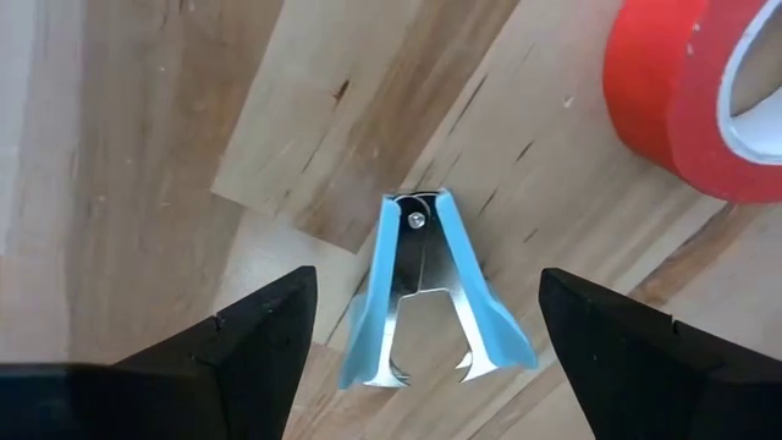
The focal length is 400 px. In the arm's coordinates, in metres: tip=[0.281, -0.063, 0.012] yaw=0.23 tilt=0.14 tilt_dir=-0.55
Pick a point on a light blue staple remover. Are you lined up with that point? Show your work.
Light blue staple remover: at (424, 259)
Going straight down, the gripper lands at: (427, 284)
Error right in the picture ≈ 0.000 m
Error up in the picture ≈ 0.007 m
Picture right, in the arm's axes = (cos(yaw), sin(yaw)) = (cos(0.23), sin(0.23)) = (0.974, 0.228)
Picture up, in the arm's axes = (-sin(yaw), cos(yaw)) = (-0.228, 0.974)
Move = error right × picture right + error up × picture up = 0.000 × (0.974, 0.228) + 0.007 × (-0.228, 0.974) = (-0.002, 0.007) m
Goal = tip + move = (0.281, -0.063) + (-0.002, 0.007) = (0.279, -0.056) m
Length of the move = √((-0.002)² + 0.007²) = 0.007 m
Lined up (within 0.02 m)? 0.007 < 0.02, so yes
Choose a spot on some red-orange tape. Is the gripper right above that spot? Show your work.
Red-orange tape: at (697, 93)
Going straight down, the gripper lands at: (427, 284)
Error right in the picture ≈ 0.047 m
Error up in the picture ≈ 0.055 m
Picture right, in the arm's axes = (cos(yaw), sin(yaw)) = (cos(0.23), sin(0.23)) = (0.974, 0.228)
Picture up, in the arm's axes = (-sin(yaw), cos(yaw)) = (-0.228, 0.974)
Move = error right × picture right + error up × picture up = 0.047 × (0.974, 0.228) + 0.055 × (-0.228, 0.974) = (0.033, 0.064) m
Goal = tip + move = (0.281, -0.063) + (0.033, 0.064) = (0.314, 0.001) m
Length of the move = √(0.033² + 0.064²) = 0.072 m
Lined up (within 0.02 m)? 0.072 ≥ 0.02, so no
